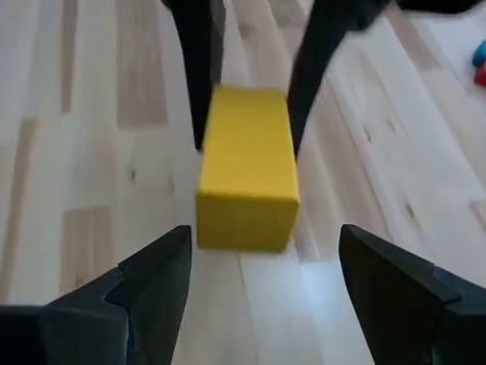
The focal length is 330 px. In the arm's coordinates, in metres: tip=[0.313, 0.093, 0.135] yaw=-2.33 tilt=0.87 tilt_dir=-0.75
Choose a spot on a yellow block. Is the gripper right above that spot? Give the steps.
Yellow block: pixel (247, 188)
Going straight down, the gripper lands at: (268, 240)
Gap right in the picture ~ -0.007 m
Gap up in the picture ~ 0.006 m
Picture right, in the arm's axes = (cos(yaw), sin(yaw)) = (cos(-2.33), sin(-2.33)) = (-0.688, -0.725)
Picture up, in the arm's axes = (-sin(yaw), cos(yaw)) = (0.725, -0.688)
Move = gap right * picture right + gap up * picture up = -0.007 * (-0.688, -0.725) + 0.006 * (0.725, -0.688) = (0.009, 0.001) m
New position = tip + move = (0.313, 0.093) + (0.009, 0.001) = (0.322, 0.094) m
Length of the move = sqrt(0.009**2 + 0.001**2) = 0.009 m
Lined up (within 0.02 m)? 0.009 < 0.02, so yes
